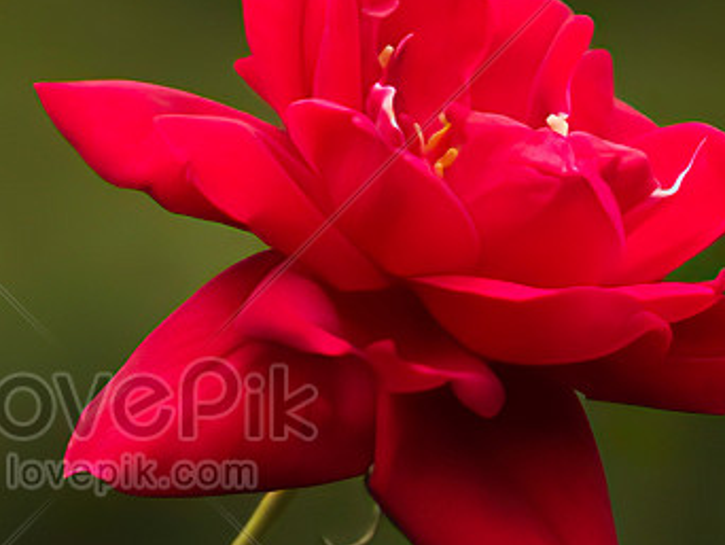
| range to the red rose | 0.256m |
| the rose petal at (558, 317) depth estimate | 0.248m |
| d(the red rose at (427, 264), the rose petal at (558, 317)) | 0.016m |
